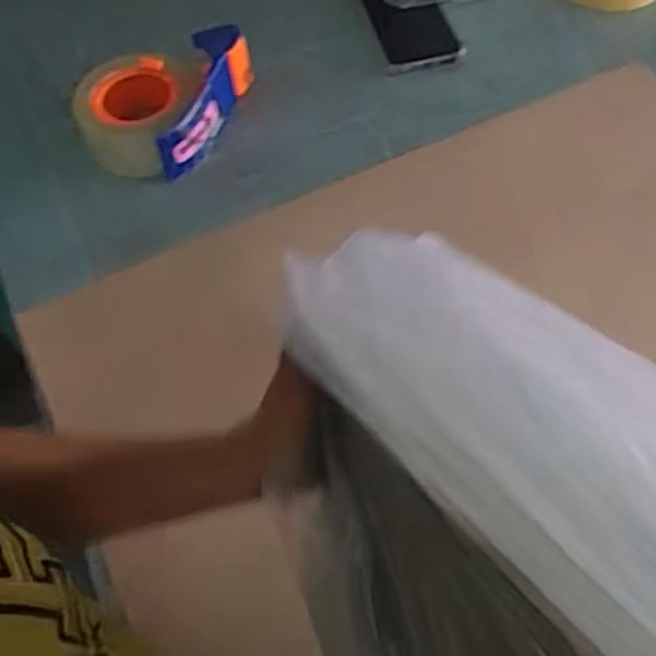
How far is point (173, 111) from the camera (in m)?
0.733
